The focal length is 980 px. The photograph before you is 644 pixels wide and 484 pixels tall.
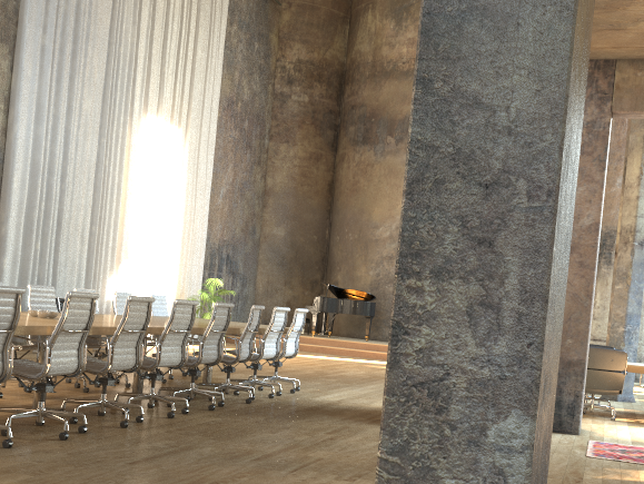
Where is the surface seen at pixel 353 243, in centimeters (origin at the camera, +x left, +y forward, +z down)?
(-78, 2530, 5)

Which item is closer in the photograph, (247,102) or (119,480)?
(119,480)

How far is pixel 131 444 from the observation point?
21.7 ft

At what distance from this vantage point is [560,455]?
8.37m

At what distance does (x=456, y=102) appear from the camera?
295cm

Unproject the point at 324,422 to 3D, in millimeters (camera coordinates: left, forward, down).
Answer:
(-21, 9048, 1682)

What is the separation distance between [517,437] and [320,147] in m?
24.0

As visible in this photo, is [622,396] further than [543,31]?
Yes

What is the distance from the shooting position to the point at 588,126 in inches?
409

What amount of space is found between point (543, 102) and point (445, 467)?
42.9 inches

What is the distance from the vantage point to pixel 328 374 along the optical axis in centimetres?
1553

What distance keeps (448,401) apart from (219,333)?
6689 millimetres

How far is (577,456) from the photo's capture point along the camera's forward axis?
8.41 meters

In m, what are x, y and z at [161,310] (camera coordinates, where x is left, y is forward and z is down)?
(2.05, 12.37, 0.88)

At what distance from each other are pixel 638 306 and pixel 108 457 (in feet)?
39.0

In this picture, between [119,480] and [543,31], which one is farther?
[119,480]

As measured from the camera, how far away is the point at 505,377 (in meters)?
2.84

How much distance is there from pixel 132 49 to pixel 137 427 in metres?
11.8

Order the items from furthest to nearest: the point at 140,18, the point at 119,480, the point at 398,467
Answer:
the point at 140,18
the point at 119,480
the point at 398,467

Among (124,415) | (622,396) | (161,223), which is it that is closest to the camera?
(124,415)

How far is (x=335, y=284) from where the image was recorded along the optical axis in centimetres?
2575

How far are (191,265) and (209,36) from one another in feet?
16.2

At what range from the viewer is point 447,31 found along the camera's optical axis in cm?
298
